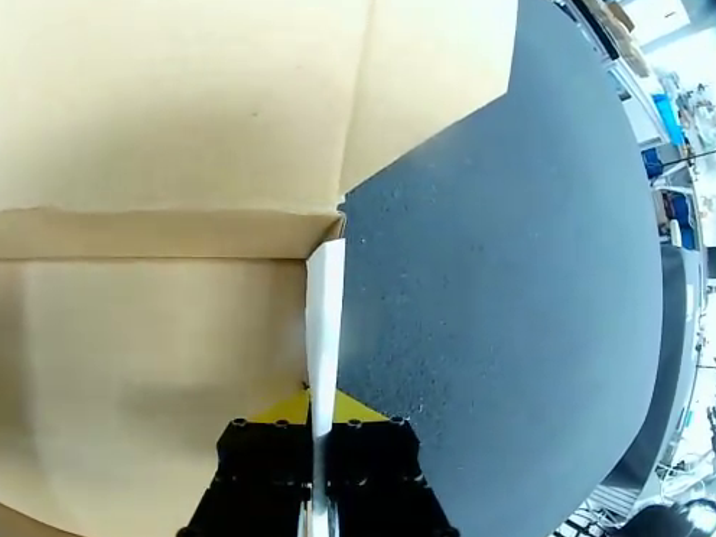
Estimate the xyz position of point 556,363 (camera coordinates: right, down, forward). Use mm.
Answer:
(125, 55, 154)

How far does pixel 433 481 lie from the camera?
0.119 metres

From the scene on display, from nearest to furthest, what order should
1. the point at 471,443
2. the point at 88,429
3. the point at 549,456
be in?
the point at 88,429 < the point at 471,443 < the point at 549,456

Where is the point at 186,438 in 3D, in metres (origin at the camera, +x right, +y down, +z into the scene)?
(-0.068, 0.069, 0.096)

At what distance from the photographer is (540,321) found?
14.8cm

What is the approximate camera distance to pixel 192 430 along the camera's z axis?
0.097 m

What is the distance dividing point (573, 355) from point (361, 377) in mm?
155

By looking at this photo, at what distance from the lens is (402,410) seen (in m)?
0.115

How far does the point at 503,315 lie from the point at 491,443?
6.9 cm

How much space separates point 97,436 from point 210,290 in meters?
0.088

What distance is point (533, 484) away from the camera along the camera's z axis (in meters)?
0.148

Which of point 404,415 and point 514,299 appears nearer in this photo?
point 404,415

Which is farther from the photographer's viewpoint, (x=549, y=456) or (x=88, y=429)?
(x=549, y=456)

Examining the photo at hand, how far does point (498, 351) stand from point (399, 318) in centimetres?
6.0

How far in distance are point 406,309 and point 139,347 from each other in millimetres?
106

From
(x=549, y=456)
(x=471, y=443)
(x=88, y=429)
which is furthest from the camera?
(x=549, y=456)

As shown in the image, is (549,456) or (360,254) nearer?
(360,254)

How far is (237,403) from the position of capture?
10.4cm

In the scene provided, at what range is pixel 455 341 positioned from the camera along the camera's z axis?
0.126 m

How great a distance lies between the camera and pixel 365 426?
0.257ft

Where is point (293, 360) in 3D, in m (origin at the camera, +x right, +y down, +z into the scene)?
(-0.024, 0.035, 0.110)

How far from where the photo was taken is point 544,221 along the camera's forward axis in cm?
15.6

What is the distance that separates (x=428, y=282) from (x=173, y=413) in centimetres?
11.7
